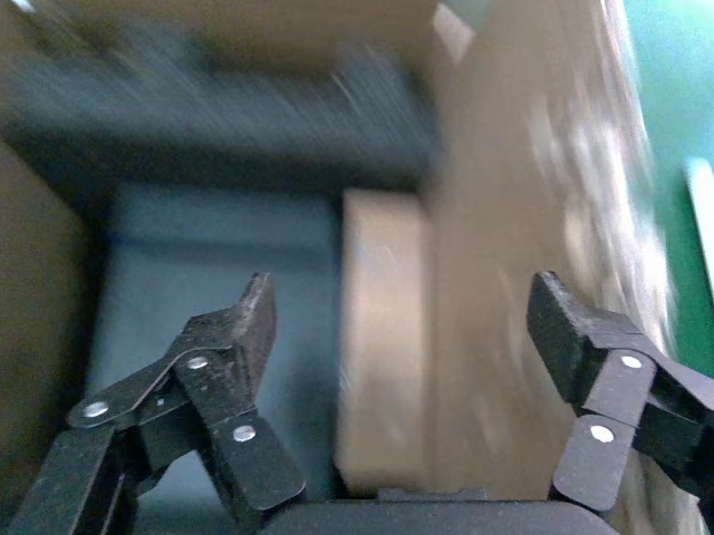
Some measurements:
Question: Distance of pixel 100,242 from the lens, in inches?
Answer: 15.3 in

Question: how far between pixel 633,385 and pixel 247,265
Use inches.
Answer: 12.8 in

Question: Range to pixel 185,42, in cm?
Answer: 32.1 cm

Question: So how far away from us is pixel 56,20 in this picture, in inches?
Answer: 12.1 in

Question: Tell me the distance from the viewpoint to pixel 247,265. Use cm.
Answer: 38.5 cm

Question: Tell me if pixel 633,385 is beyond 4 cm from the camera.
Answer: yes

